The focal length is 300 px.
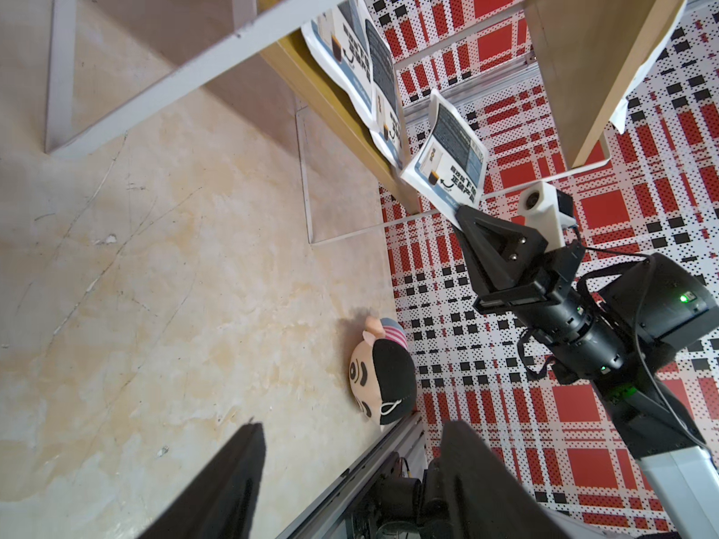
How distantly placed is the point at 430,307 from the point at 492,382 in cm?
21.1

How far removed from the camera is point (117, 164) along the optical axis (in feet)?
0.710

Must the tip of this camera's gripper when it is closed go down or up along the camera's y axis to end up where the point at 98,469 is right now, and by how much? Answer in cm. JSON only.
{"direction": "down", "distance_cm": 6.1}

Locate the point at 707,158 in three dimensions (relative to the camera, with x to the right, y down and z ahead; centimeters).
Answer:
(67.5, -20.3, 60.1)

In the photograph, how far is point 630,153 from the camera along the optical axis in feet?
2.140

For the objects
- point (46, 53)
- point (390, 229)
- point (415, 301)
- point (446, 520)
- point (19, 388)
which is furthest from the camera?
point (390, 229)

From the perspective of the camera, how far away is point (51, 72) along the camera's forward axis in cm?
18.9

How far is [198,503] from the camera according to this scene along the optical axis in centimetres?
6.3

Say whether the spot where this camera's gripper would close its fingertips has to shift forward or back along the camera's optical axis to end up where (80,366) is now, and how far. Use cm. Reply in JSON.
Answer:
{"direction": "forward", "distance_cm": 8.1}

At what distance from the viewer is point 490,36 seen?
67.7 centimetres

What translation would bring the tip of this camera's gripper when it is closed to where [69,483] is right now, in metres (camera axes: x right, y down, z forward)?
(-0.157, 0.060, 0.068)

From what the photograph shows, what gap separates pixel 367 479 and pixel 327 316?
226 mm

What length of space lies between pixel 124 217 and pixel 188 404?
0.139m

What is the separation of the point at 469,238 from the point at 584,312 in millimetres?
125

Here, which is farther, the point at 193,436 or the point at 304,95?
the point at 193,436

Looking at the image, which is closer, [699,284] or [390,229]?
[699,284]

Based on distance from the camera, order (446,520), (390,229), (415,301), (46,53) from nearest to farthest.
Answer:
(46,53), (446,520), (415,301), (390,229)

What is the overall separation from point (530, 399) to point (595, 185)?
457 mm

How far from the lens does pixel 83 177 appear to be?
196mm

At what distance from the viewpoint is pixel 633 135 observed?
655 millimetres

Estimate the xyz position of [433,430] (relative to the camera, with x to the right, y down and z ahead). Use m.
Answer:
(0.179, 0.365, 0.746)

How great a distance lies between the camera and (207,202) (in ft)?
0.934

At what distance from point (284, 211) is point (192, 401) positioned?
0.774 feet

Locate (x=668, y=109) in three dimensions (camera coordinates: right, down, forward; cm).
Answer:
(63.6, -31.0, 63.5)

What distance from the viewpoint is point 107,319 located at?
19.3cm

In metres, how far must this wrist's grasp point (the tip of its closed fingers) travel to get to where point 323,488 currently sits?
0.335
